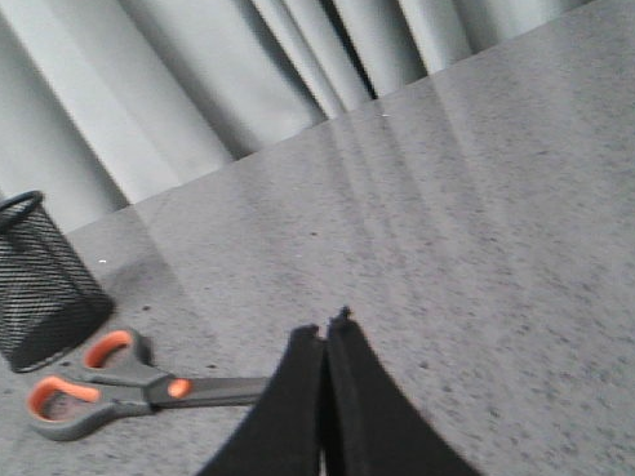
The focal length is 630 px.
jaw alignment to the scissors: 4 inches left, then 6 inches down.
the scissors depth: 14 inches.
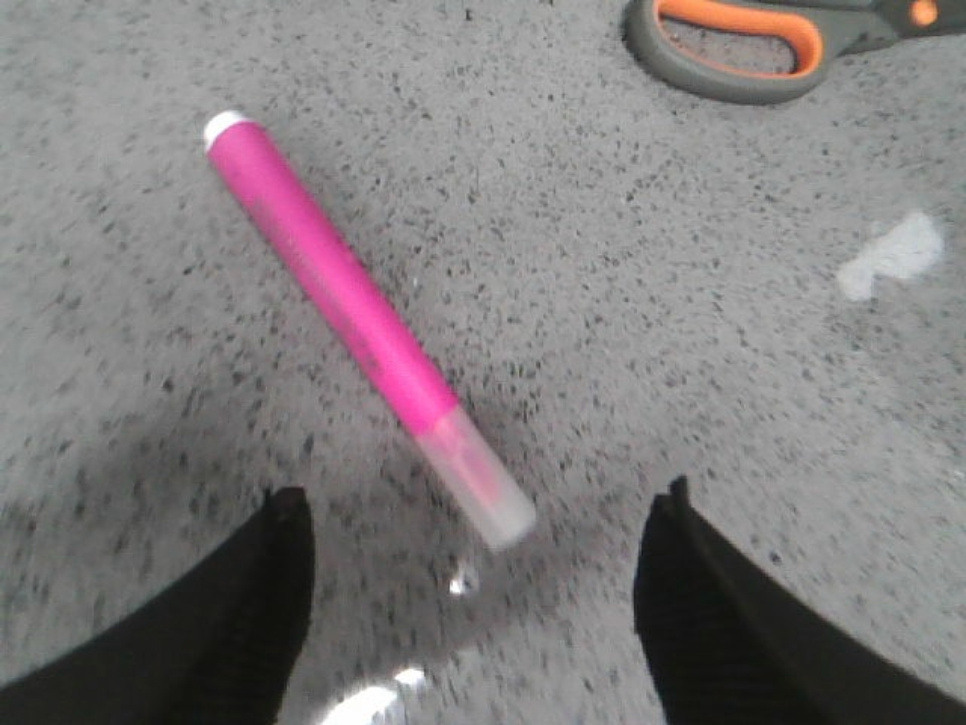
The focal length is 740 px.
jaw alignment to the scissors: 4 inches right, then 3 inches up.
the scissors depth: 10 inches.
